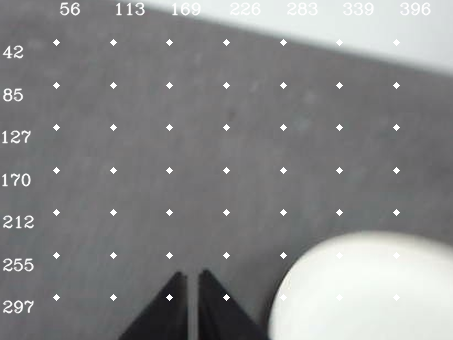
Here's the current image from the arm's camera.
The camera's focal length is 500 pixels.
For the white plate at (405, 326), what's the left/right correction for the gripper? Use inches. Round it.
5 inches to the right
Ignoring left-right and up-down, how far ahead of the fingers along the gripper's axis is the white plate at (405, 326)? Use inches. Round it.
Roughly 6 inches
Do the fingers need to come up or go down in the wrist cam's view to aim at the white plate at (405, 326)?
Down
